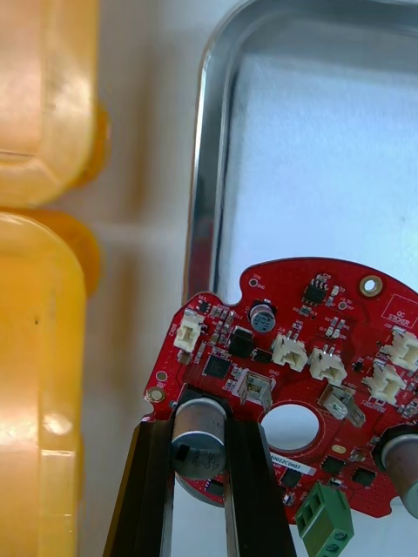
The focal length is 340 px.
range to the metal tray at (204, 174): 16 cm
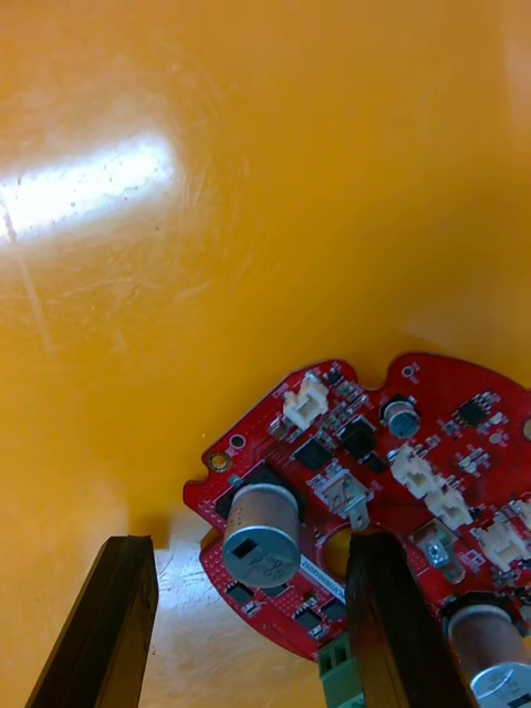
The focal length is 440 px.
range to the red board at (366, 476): 10 cm
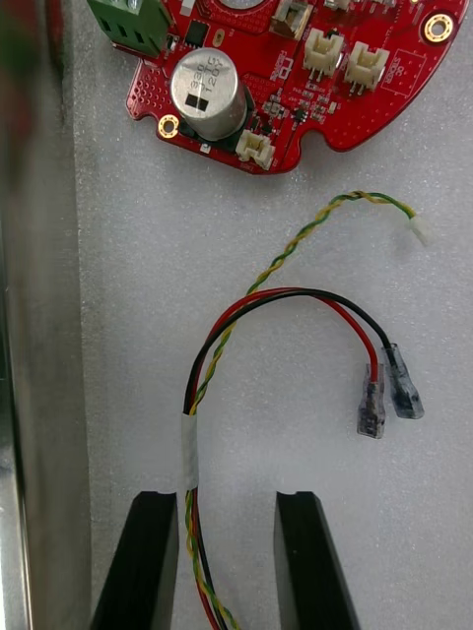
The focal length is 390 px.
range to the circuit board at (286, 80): 10 cm
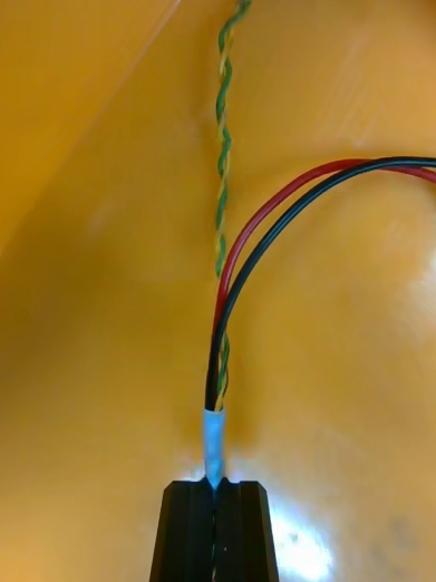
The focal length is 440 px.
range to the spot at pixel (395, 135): 9 cm
